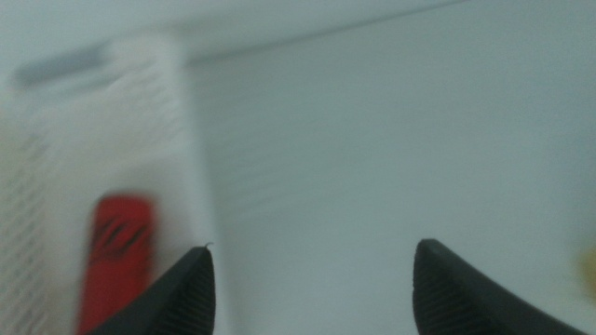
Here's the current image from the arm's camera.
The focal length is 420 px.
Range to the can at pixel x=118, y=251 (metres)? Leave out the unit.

0.363

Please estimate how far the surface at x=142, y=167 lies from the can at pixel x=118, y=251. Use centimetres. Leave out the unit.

12.0

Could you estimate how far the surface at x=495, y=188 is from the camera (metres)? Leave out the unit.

0.445

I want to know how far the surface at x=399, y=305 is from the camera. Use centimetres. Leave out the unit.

39.3

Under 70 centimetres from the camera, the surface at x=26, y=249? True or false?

true

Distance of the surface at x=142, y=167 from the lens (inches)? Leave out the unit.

18.0

